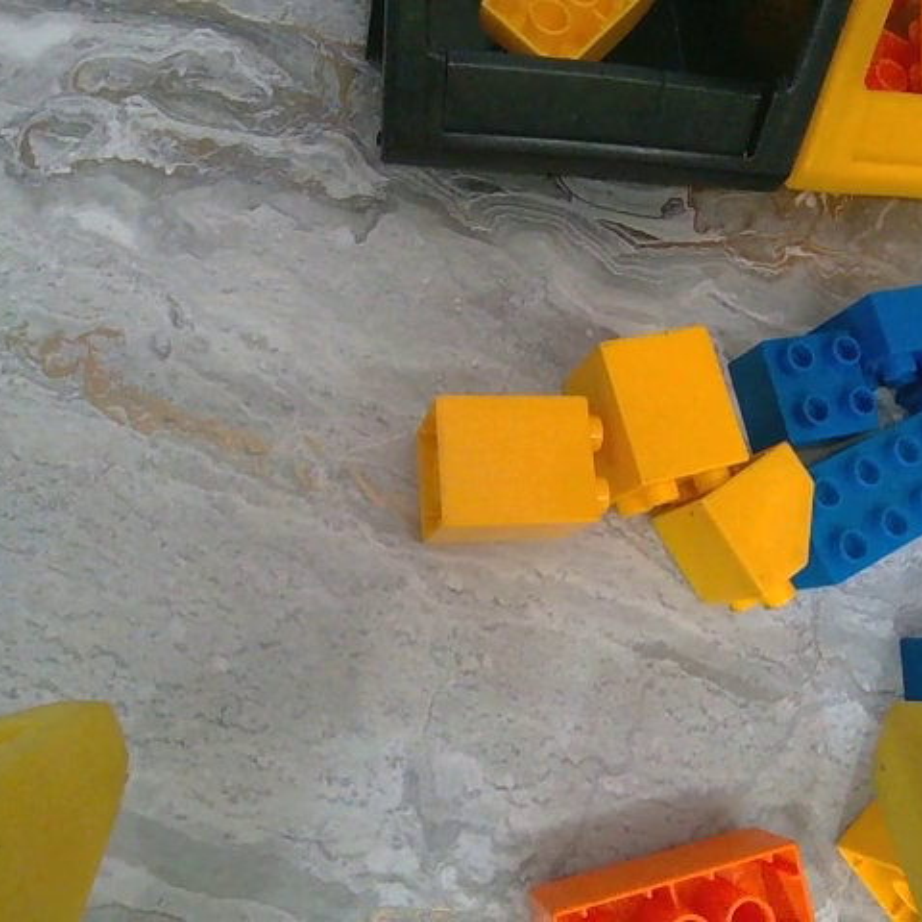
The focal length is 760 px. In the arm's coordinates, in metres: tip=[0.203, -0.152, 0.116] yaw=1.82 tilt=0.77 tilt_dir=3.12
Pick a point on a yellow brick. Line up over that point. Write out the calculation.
Yellow brick: at (655, 388)
Going straight down, the gripper lands at: (396, 715)
Offset right in the image ~ 0.060 m
Offset up in the image ~ 0.080 m
Image right, in the arm's axes = (cos(yaw), sin(yaw)) = (cos(1.82), sin(1.82)) = (-0.247, 0.969)
Image up, in the arm's axes = (-sin(yaw), cos(yaw)) = (-0.969, -0.247)
Move = offset right * image right + offset up * image up = 0.060 * (-0.247, 0.969) + 0.080 * (-0.969, -0.247) = (-0.092, 0.038) m
New position = tip + move = (0.203, -0.152) + (-0.092, 0.038) = (0.111, -0.114) m
Distance to move = sqrt((-0.092)**2 + 0.038**2) = 0.100 m
Lined up before moving (within 0.02 m)? 0.100 >= 0.02, so no
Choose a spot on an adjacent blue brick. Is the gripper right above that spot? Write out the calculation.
Adjacent blue brick: at (890, 488)
Going straight down, the gripper lands at: (396, 715)
Offset right in the image ~ 0.137 m
Offset up in the image ~ 0.061 m
Image right, in the arm's axes = (cos(yaw), sin(yaw)) = (cos(1.82), sin(1.82)) = (-0.247, 0.969)
Image up, in the arm's axes = (-sin(yaw), cos(yaw)) = (-0.969, -0.247)
Move = offset right * image right + offset up * image up = 0.137 * (-0.247, 0.969) + 0.061 * (-0.969, -0.247) = (-0.093, 0.118) m
New position = tip + move = (0.203, -0.152) + (-0.093, 0.118) = (0.110, -0.034) m
Distance to move = sqrt((-0.093)**2 + 0.118**2) = 0.150 m
Lined up (within 0.02 m)? 0.150 >= 0.02, so no
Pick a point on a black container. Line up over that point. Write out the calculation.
Black container: at (702, 97)
Going straight down, the gripper lands at: (396, 715)
Offset right in the image ~ 0.072 m
Offset up in the image ~ 0.160 m
Image right, in the arm's axes = (cos(yaw), sin(yaw)) = (cos(1.82), sin(1.82)) = (-0.247, 0.969)
Image up, in the arm's axes = (-sin(yaw), cos(yaw)) = (-0.969, -0.247)
Move = offset right * image right + offset up * image up = 0.072 * (-0.247, 0.969) + 0.160 * (-0.969, -0.247) = (-0.173, 0.030) m
New position = tip + move = (0.203, -0.152) + (-0.173, 0.030) = (0.030, -0.122) m
Distance to move = sqrt((-0.173)**2 + 0.030**2) = 0.176 m
Lined up before moving (within 0.02 m)? 0.176 >= 0.02, so no
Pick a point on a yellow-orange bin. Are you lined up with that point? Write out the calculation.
Yellow-orange bin: at (911, 145)
Going straight down, the gripper lands at: (396, 715)
Offset right in the image ~ 0.143 m
Offset up in the image ~ 0.162 m
Image right, in the arm's axes = (cos(yaw), sin(yaw)) = (cos(1.82), sin(1.82)) = (-0.247, 0.969)
Image up, in the arm's axes = (-sin(yaw), cos(yaw)) = (-0.969, -0.247)
Move = offset right * image right + offset up * image up = 0.143 * (-0.247, 0.969) + 0.162 * (-0.969, -0.247) = (-0.192, 0.099) m
New position = tip + move = (0.203, -0.152) + (-0.192, 0.099) = (0.011, -0.053) m
Distance to move = sqrt((-0.192)**2 + 0.099**2) = 0.216 m
Lined up (within 0.02 m)? 0.216 >= 0.02, so no
